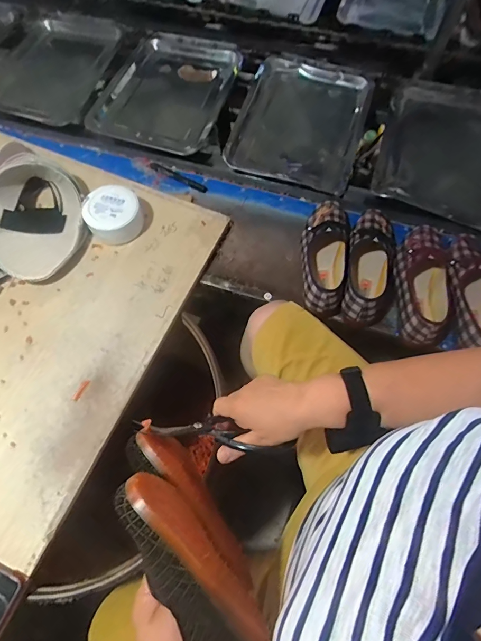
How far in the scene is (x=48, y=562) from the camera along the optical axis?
62.5cm

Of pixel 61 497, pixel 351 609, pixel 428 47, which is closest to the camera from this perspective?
pixel 351 609

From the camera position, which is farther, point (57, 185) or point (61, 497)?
point (57, 185)

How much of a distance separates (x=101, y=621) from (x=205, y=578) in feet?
1.344

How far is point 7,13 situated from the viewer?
1.032 m

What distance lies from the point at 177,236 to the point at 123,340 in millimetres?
232

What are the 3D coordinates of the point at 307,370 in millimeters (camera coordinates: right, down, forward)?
(104, 78, 576)

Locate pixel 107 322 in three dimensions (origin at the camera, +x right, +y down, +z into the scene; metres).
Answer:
(-0.233, 0.004, 0.655)

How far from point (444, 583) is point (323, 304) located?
0.438 metres

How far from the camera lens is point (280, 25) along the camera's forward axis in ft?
3.341

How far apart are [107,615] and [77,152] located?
36.45 inches

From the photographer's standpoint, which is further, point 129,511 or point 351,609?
point 129,511

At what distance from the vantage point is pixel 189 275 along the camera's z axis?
68.8cm

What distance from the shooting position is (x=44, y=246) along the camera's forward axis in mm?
677

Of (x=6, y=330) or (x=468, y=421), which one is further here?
(x=6, y=330)

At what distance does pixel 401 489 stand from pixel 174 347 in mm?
802

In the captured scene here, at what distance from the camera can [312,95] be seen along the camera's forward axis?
94.9cm

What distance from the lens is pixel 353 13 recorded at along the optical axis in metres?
1.050

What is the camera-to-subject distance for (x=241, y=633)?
373 millimetres

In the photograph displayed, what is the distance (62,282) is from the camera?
68.9cm

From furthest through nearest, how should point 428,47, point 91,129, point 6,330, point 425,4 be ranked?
point 425,4, point 428,47, point 91,129, point 6,330

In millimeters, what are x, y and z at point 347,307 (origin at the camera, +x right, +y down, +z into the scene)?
(181, -22, 635)

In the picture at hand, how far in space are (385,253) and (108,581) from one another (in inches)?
26.91
